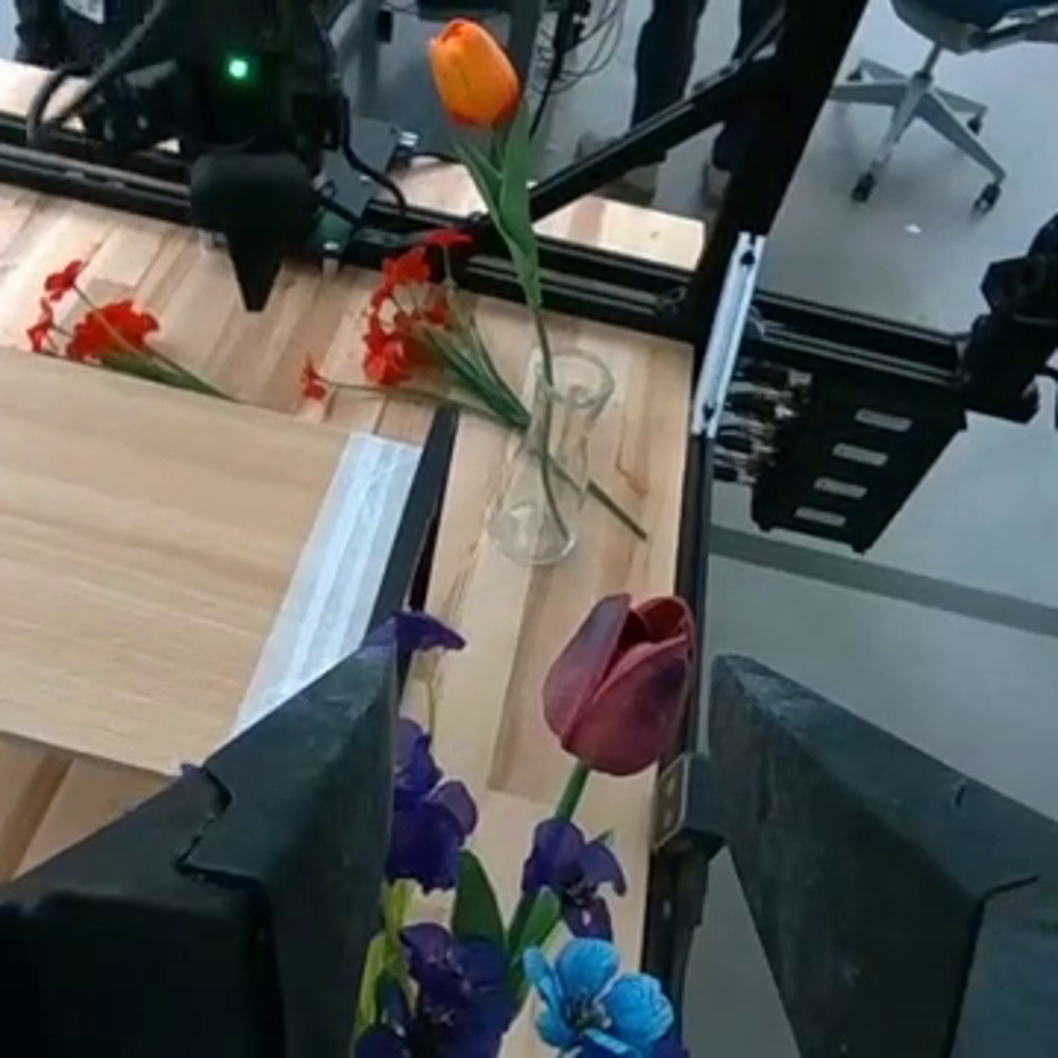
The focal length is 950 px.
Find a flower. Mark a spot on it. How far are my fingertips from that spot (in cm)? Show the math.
Where the fingertips would meet: at (567, 702), depth ≈ 11.0 cm
Flower: at (621, 677), depth ≈ 22.6 cm
Forward = object depth - fingertip depth = 22.6 - 11.0 = 11.6 cm
Right of the fingertips ≈ 2.4 cm
Down from the fingertips ≈ 1.4 cm
Total distance = √(forward² + right² + down²) = √(11.6² + 2.4² + 1.4²) = 11.9 cm
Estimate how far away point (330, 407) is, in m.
0.70
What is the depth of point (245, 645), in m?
0.40
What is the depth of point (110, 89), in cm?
48.6
